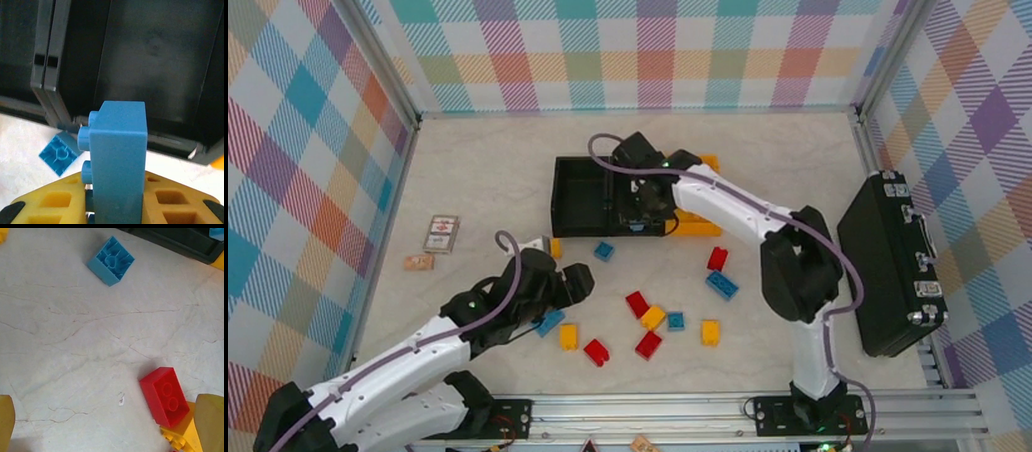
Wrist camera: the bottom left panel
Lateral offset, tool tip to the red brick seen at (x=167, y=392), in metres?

Right 0.063 m.

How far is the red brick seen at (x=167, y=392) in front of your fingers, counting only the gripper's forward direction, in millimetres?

~103 mm.

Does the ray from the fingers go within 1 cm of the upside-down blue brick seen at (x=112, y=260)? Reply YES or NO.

NO.

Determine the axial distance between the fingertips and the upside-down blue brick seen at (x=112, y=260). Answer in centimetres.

~16.1 cm.

